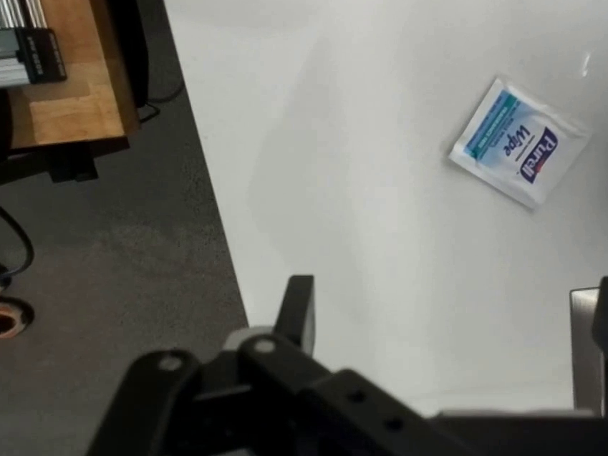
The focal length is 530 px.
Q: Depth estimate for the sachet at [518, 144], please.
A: about 10.7 in
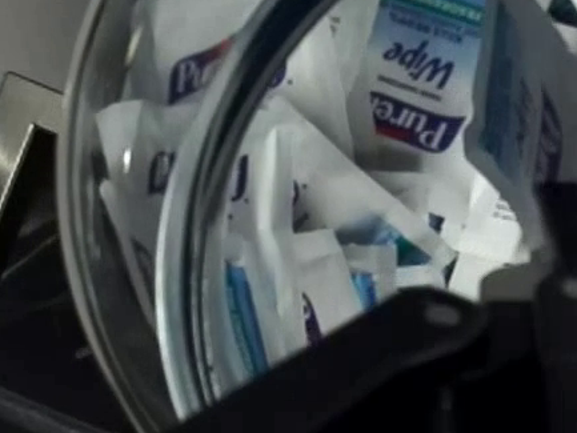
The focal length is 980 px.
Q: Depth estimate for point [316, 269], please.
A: about 8.6 in
